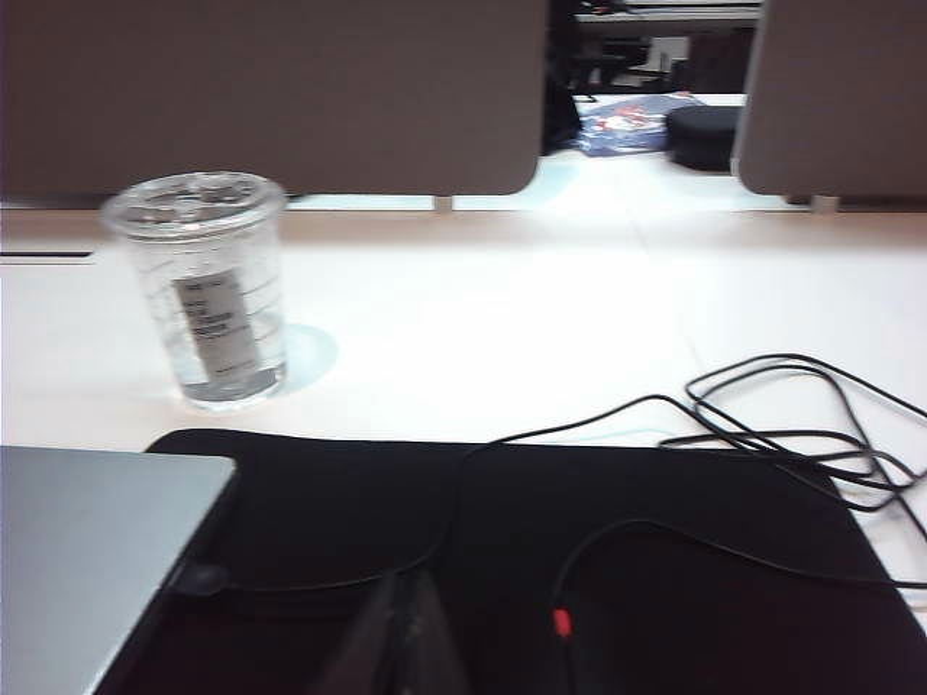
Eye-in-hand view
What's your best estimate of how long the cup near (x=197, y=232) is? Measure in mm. The longest visible dimension of the cup near (x=197, y=232) is 137 millimeters.
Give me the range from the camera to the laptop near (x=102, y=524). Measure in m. Along the camera's viewing axis, the laptop near (x=102, y=524) is 0.286 meters out.
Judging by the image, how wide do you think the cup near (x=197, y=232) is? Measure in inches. To grasp the cup near (x=197, y=232), the gripper must open about 3.0 inches.
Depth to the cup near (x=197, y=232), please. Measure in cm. The cup near (x=197, y=232) is at a depth of 33.9 centimeters.
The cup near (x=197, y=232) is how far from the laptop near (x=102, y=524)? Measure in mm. The cup near (x=197, y=232) lies at a distance from the laptop near (x=102, y=524) of about 147 millimeters.
